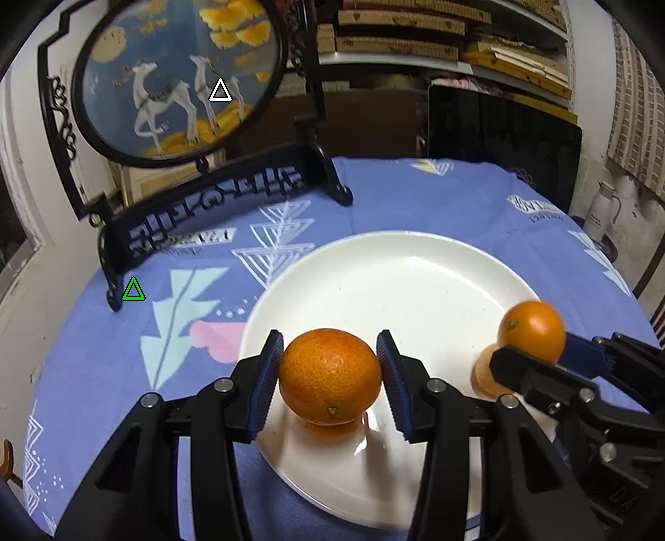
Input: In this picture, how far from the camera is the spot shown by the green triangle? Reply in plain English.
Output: The depth is 27.9cm.
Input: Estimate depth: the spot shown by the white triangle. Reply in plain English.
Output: I'd say 25.1cm.
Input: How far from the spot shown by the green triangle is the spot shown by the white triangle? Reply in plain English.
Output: It's about 29.5cm.
